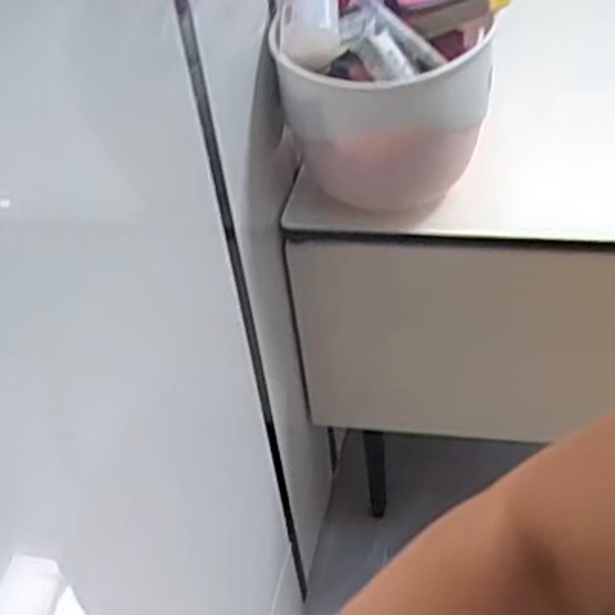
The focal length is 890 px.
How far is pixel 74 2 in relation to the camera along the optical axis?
616 mm

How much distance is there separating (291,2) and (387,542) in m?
0.639

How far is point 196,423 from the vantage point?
0.947 metres

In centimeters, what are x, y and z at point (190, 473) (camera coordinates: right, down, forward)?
(-12.9, 18.3, 98.1)

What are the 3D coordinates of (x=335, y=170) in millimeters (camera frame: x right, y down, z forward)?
(23, -111, 732)

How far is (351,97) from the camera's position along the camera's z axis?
0.648 metres

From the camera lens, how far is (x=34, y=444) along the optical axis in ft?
3.032

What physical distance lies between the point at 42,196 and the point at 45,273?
83 mm

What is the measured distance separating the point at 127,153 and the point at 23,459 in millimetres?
376

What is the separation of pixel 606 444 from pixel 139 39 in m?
0.427

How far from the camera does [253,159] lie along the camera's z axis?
0.765 m

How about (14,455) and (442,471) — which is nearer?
(14,455)

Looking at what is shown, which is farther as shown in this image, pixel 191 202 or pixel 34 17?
pixel 191 202

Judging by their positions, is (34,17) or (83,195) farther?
(83,195)

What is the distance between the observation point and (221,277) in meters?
0.832

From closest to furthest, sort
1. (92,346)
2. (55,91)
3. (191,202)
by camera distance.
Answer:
(55,91) < (191,202) < (92,346)

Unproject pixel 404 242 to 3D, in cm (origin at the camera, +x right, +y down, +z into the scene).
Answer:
(8.1, -5.4, 74.6)

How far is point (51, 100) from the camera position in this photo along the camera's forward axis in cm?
70.0

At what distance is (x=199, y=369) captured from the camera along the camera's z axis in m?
0.908

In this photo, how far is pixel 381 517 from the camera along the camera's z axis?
41.36 inches

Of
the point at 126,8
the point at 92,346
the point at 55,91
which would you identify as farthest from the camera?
the point at 92,346

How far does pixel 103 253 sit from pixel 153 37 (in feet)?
0.818

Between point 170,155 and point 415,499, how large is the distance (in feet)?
1.815
